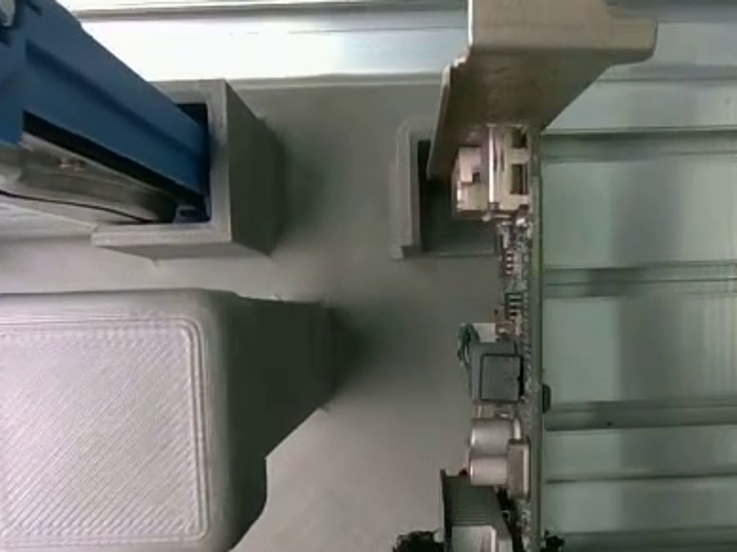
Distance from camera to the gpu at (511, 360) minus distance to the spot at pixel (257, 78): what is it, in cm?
-9.1 centimeters
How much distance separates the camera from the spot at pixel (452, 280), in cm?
21.6 centimeters
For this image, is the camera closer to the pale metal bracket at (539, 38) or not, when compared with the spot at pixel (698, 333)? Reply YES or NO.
YES
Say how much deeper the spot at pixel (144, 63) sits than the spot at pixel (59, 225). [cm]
3.8 centimeters
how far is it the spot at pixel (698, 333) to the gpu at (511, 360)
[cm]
10.4 centimeters
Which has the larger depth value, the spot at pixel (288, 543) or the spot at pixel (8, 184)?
the spot at pixel (288, 543)
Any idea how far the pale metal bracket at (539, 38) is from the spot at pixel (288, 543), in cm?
17.0 centimeters
